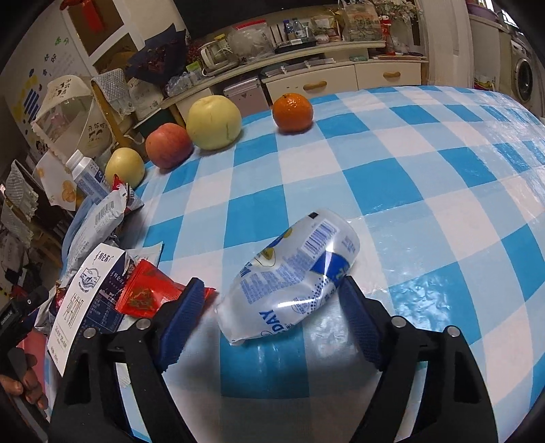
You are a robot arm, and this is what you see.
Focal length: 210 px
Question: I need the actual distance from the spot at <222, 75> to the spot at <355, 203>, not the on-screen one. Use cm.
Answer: Around 120.1 centimeters.

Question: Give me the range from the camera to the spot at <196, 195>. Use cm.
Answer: Around 22.9 centimeters.

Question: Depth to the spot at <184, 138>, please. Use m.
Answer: Around 0.283 meters.

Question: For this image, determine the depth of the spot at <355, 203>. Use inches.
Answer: Around 6.1 inches.

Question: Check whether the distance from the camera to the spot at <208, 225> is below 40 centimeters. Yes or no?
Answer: Yes.

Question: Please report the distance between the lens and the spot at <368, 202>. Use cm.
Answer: Around 15.1 centimeters.

